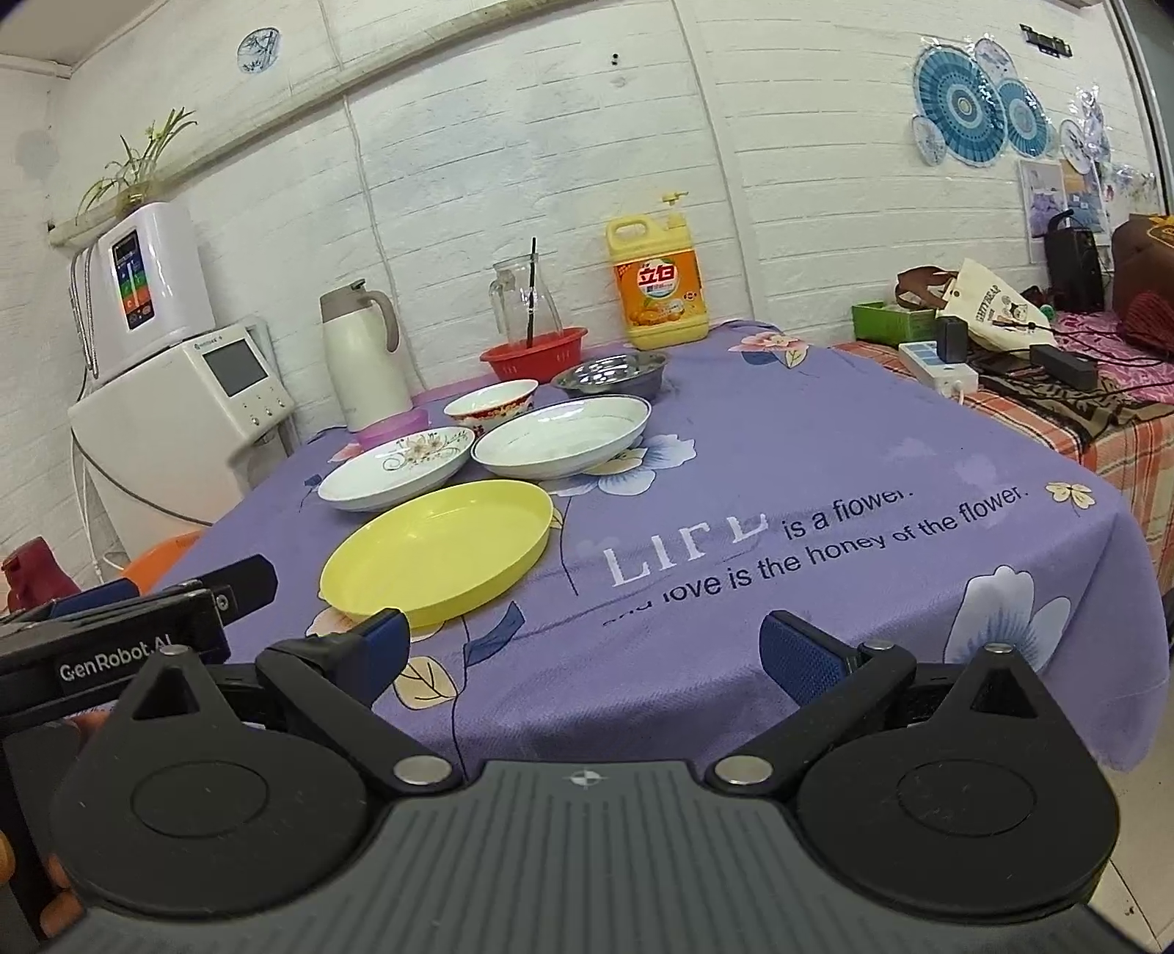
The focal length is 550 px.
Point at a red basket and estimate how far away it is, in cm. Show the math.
Position in the image: (552, 352)
Edge pixels: (494, 371), (581, 349)
Apparent size = √((581 − 494)² + (371 − 349)²) = 90 px
Actual size ≈ 14.3 cm
Distance from the camera = focal length × actual size / apparent size = 550 × 14.3 / 90 = 87.4 cm
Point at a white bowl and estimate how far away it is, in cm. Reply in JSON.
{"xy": [564, 425], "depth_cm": 56.7}
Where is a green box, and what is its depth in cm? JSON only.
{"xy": [874, 323], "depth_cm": 92.2}
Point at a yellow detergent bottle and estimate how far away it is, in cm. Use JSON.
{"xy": [658, 279], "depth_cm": 85.4}
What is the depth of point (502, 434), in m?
0.551
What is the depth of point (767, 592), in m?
0.262
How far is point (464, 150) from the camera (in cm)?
84.8
